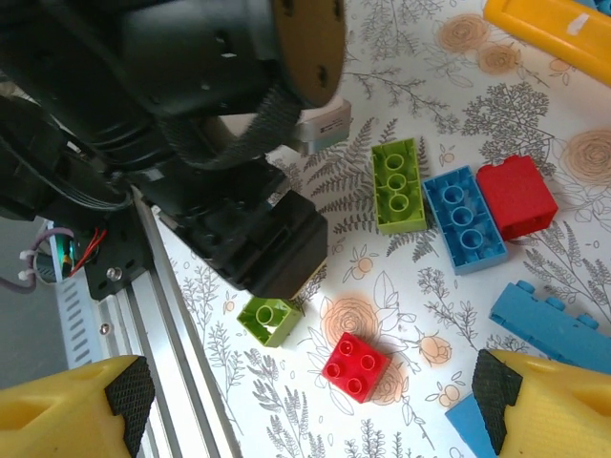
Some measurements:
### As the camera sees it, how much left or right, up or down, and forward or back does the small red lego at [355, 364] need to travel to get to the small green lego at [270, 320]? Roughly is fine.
6 centimeters left; 2 centimeters up; 3 centimeters forward

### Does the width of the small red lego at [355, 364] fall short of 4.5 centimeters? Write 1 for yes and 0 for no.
1

